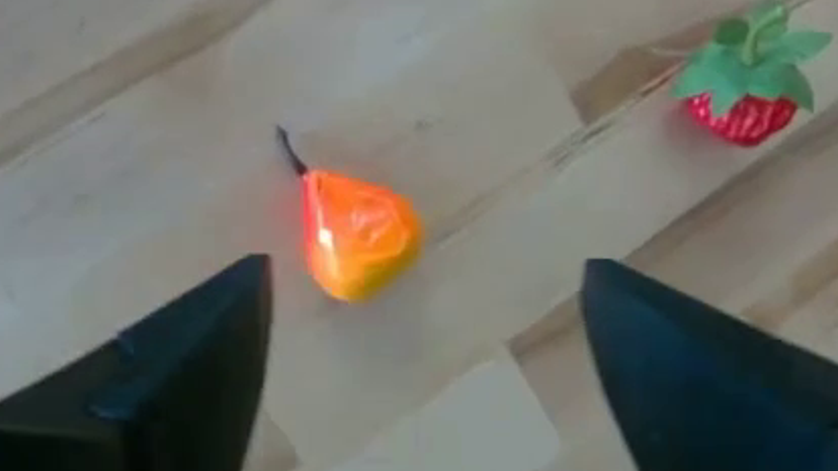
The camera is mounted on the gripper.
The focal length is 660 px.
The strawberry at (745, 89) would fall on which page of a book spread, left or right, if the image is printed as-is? right
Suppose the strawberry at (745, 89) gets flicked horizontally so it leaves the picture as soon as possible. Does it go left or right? right
